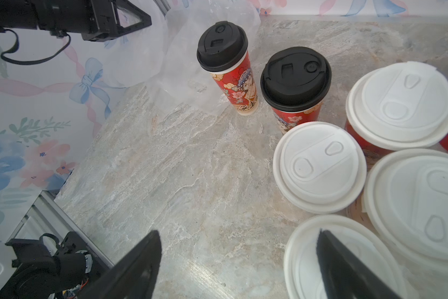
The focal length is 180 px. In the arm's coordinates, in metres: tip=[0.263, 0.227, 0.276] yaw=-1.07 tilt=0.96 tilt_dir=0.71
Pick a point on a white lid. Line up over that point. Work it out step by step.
White lid: pixel (318, 160)
Going straight down, the gripper lands at: (287, 237)
Error right in the picture ≈ 0.052 m
Error up in the picture ≈ 0.064 m
Picture right, in the arm's axes = (cos(yaw), sin(yaw)) = (cos(-1.07), sin(-1.07)) = (0.480, -0.877)
Picture up, in the arm's axes = (-sin(yaw), cos(yaw)) = (0.877, 0.480)
Move = error right × picture right + error up × picture up = 0.052 × (0.480, -0.877) + 0.064 × (0.877, 0.480) = (0.081, -0.015) m
Target = tip + move = (0.263, 0.227) + (0.081, -0.015) = (0.344, 0.212) m
Distance to move = √(0.081² + (-0.015)²) = 0.082 m
Lined up before the move (within 0.02 m)? 0.082 ≥ 0.02, so no
